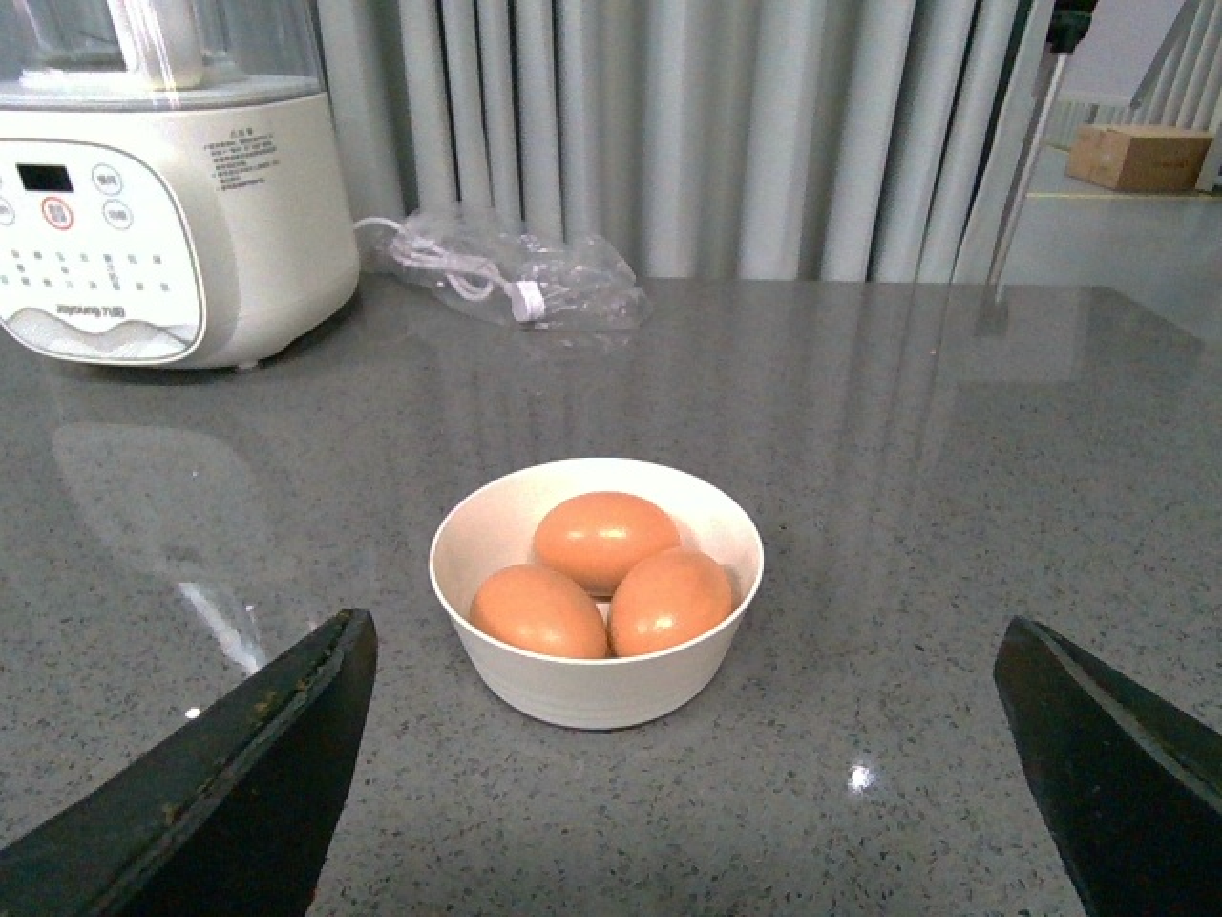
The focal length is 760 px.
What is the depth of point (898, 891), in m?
0.215
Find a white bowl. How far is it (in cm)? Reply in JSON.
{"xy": [485, 533], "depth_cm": 30.0}
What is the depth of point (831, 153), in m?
0.691
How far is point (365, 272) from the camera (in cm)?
72.9
